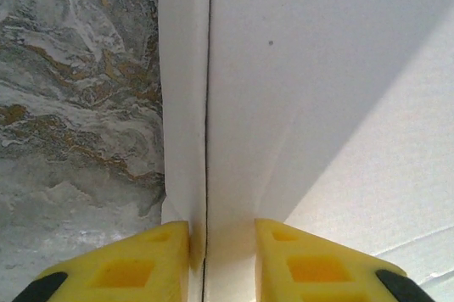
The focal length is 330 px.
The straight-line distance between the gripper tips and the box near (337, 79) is 2 in.
